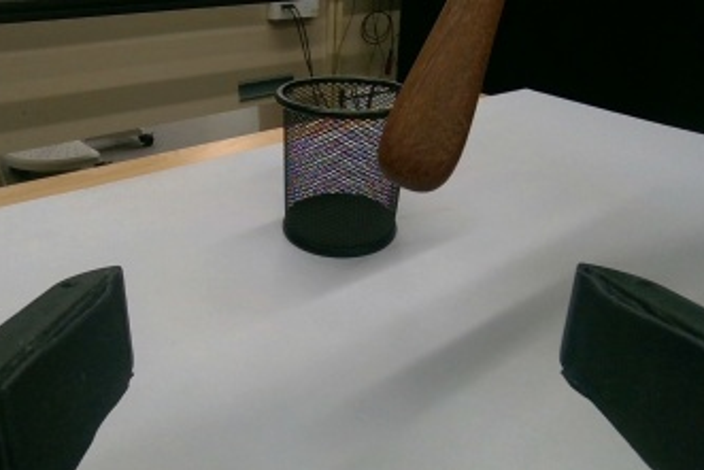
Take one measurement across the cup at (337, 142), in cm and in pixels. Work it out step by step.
Actual size ≈ 12.5 cm
Endpoints: (337, 77), (337, 256)
Size in the image = 256 - 77 = 179 px
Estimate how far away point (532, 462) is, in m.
0.186
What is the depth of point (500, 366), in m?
0.227
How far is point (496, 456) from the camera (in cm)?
18.8
